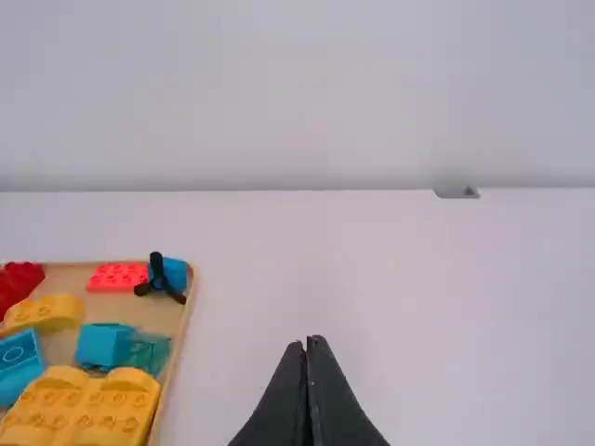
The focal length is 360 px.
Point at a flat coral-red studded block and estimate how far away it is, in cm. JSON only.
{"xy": [118, 277], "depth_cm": 37.7}
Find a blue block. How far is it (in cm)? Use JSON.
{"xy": [174, 271], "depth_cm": 35.8}
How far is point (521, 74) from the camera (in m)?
0.512
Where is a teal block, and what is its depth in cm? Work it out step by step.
Location: (102, 344)
Edge pixels: (77, 344), (169, 353)
Apparent size = √((169 − 77)² + (353 − 344)²) = 92 px
Real size ≈ 7.2 cm
Distance from the camera = focal length × real size / apparent size = 360 × 7.2 / 92 = 28.2 cm
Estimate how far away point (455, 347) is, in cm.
32.3
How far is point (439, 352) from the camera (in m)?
0.318
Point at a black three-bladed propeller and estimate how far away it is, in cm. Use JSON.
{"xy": [158, 281], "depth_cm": 35.4}
